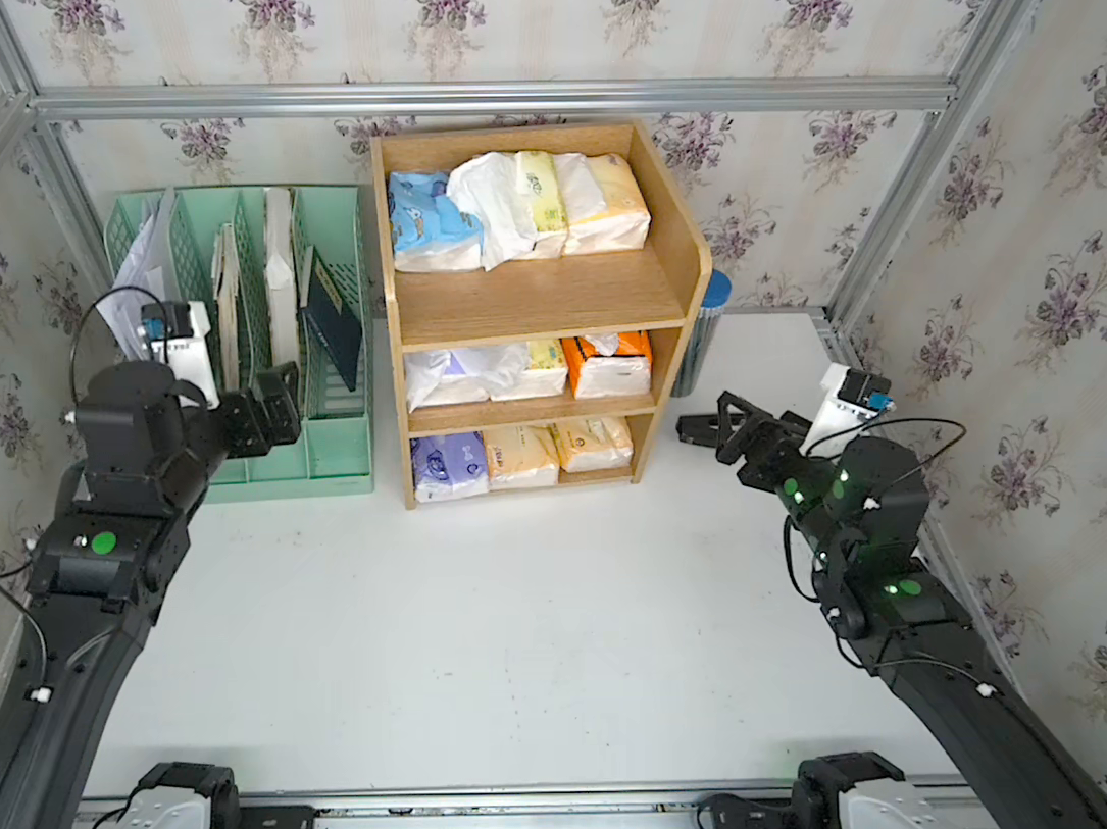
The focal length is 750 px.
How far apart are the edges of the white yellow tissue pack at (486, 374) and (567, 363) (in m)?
0.11
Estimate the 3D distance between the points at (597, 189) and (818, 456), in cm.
36.4
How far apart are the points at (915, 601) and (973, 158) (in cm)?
68.7
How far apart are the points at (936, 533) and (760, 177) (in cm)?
55.9
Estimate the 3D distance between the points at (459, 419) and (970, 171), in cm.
74.9
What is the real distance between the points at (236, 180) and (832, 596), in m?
0.92
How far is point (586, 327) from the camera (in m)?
0.77
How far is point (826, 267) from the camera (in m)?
1.22
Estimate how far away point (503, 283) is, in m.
0.81
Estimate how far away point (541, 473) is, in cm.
97.2
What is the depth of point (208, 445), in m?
0.60
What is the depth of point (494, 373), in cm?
82.9
